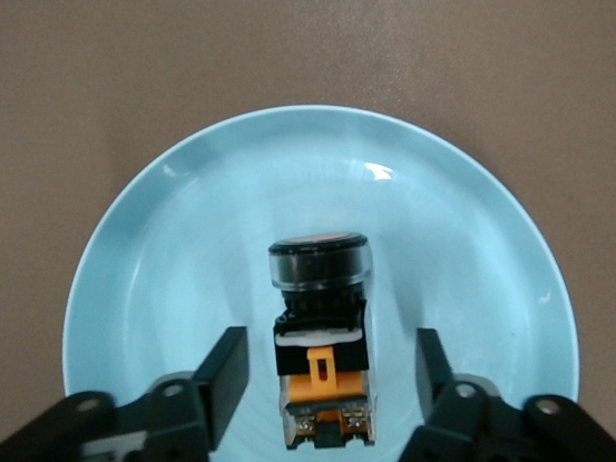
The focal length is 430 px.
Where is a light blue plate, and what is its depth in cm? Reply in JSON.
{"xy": [172, 272], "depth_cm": 17.1}
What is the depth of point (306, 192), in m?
0.168
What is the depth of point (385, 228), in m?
0.167
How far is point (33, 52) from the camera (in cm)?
17.7
